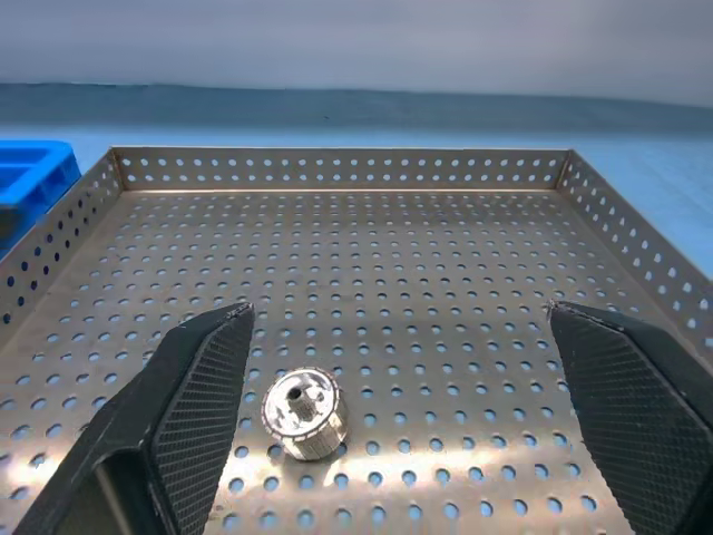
Q1. Give the depth of the roller relative to the camera. Tell me briefly.
A1. 0.190 metres or so.

Q2. 0.016 metres: is the roller wider than that? Write 1 for yes and 0 for no.
A2. 1

